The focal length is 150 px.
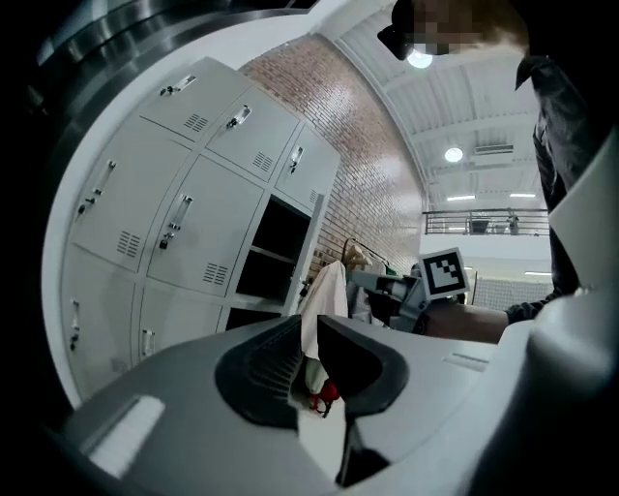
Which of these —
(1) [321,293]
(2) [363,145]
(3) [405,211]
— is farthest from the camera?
(3) [405,211]

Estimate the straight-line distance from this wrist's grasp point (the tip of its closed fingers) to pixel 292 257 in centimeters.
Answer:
65.0

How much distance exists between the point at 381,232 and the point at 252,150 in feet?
7.322

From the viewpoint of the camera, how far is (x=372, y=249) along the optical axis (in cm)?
203.3

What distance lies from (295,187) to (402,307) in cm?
59.8

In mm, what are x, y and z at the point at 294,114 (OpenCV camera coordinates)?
(-77, -668, 591)

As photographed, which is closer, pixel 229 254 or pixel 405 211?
pixel 229 254

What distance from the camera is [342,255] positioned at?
49.72 inches

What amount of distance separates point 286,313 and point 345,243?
85.2 centimetres

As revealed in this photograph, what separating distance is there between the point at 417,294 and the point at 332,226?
1.305 metres

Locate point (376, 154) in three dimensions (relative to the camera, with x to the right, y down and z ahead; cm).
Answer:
(115.6, -158.7, 214.8)

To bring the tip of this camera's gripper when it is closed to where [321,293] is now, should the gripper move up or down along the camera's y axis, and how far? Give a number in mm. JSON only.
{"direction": "down", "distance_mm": 280}

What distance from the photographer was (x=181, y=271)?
0.361 meters

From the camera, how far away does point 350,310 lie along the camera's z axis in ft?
3.872

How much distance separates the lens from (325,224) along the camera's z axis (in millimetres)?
1381

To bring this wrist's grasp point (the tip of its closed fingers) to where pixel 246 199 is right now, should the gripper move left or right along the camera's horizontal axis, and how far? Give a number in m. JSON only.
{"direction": "left", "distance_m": 0.236}

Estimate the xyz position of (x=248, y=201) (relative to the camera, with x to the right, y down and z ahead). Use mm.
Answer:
(-222, -164, 492)

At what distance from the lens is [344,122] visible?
1.577 meters

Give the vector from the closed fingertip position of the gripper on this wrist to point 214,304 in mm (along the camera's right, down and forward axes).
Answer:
(-333, 146, 318)

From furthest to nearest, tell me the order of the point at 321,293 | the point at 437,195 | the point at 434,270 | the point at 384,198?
the point at 437,195
the point at 384,198
the point at 321,293
the point at 434,270

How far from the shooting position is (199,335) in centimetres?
38.9

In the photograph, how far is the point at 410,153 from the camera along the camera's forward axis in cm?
402.9

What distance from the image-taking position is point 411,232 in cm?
362.1

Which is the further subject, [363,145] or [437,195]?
[437,195]

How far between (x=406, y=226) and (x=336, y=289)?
3.265 meters

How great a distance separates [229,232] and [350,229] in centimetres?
141.7

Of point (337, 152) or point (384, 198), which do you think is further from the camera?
point (384, 198)
